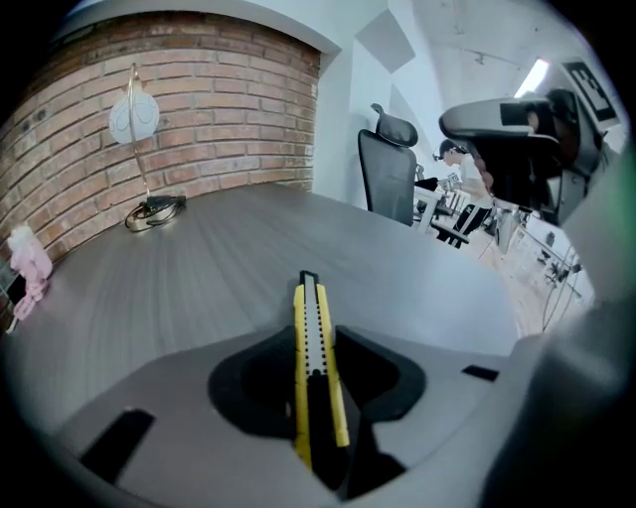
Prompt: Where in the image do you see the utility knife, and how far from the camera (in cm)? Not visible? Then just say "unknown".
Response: <309, 327>, 10.5 cm

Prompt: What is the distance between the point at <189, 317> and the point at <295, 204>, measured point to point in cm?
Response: 31.5

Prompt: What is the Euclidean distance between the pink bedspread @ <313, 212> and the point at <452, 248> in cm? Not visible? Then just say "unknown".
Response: unknown

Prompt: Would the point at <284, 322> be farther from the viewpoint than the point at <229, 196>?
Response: no

